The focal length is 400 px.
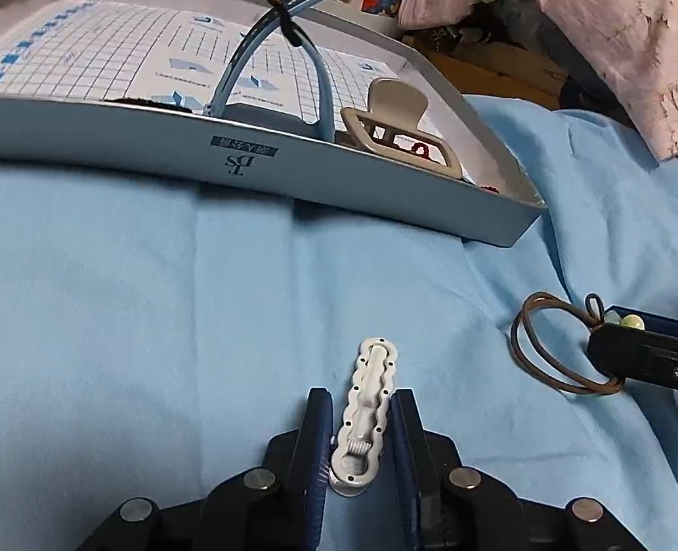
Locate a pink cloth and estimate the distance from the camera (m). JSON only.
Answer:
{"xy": [616, 33], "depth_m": 0.354}

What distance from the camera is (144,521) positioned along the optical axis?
0.059 metres

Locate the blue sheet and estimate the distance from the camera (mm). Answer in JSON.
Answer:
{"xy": [104, 316], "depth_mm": 96}

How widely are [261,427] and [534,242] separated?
0.600ft

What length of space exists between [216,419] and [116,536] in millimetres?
38

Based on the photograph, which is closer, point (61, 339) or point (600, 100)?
point (61, 339)

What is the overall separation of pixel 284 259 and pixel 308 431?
0.209 ft

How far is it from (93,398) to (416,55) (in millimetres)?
378

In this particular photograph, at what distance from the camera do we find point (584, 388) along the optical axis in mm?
113

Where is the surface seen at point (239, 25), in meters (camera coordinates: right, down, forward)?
(-0.085, -0.209, 0.285)

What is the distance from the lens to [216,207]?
142 mm

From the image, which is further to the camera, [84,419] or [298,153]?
[298,153]

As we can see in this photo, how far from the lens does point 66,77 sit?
150 millimetres

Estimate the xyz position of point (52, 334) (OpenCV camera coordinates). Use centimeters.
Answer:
(-7.5, 1.4, 8.5)

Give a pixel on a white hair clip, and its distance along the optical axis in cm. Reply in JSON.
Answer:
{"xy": [365, 421], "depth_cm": 9.8}

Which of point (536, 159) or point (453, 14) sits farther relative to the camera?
point (453, 14)

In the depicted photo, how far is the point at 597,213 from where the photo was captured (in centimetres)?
22.7

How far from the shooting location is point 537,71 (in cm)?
60.4

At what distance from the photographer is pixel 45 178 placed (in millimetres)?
119

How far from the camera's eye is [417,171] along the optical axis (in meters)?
0.162
